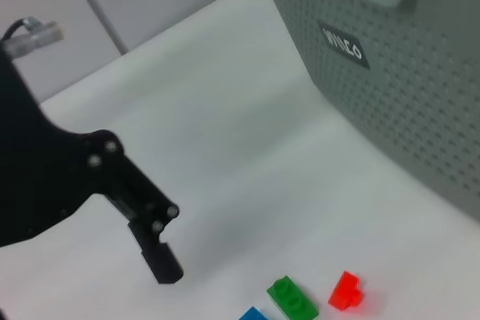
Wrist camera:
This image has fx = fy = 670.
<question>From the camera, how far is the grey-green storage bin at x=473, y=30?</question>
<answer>Approximately 10.2 in.</answer>
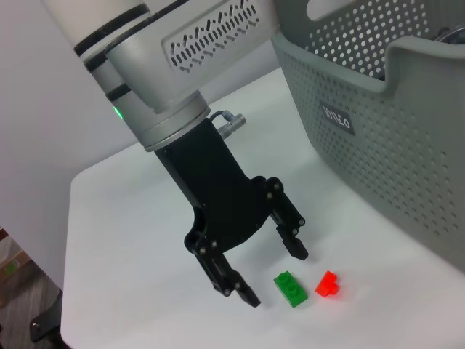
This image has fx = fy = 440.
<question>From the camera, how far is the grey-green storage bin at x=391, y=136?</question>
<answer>Approximately 12.1 in.</answer>
